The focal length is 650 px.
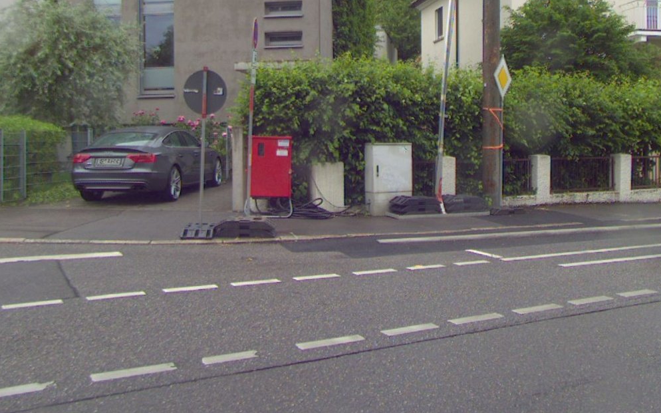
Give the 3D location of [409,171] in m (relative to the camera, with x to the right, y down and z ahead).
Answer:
(1.48, -0.64, 12.29)

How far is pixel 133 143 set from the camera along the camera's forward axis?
38.7ft

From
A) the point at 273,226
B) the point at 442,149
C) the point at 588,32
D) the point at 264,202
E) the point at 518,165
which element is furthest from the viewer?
the point at 588,32

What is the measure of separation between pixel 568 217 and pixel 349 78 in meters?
4.44

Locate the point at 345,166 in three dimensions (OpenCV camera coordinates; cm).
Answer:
(27, -70, 1180)

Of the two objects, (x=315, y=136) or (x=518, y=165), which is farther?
(x=518, y=165)

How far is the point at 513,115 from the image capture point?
1299cm

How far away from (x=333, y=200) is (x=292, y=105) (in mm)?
1742

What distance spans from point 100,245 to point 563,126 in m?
9.74

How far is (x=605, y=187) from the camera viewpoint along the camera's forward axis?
47.3 ft

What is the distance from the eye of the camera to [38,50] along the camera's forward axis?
14.1 metres

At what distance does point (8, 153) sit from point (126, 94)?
6820mm

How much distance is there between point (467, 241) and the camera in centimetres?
896

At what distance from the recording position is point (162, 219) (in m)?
9.84

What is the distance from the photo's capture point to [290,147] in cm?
1127

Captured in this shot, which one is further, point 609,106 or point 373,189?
point 609,106

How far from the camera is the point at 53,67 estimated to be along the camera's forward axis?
14122 mm

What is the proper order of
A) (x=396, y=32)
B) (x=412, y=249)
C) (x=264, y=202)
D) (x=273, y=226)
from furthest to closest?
(x=396, y=32) → (x=264, y=202) → (x=273, y=226) → (x=412, y=249)

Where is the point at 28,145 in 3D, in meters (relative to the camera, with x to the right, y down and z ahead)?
(-5.93, -1.16, 12.85)

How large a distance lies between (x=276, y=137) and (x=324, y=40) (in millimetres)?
9721

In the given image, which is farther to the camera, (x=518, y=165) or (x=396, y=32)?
(x=396, y=32)

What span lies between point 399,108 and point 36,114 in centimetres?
855

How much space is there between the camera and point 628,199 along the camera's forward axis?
1456 centimetres
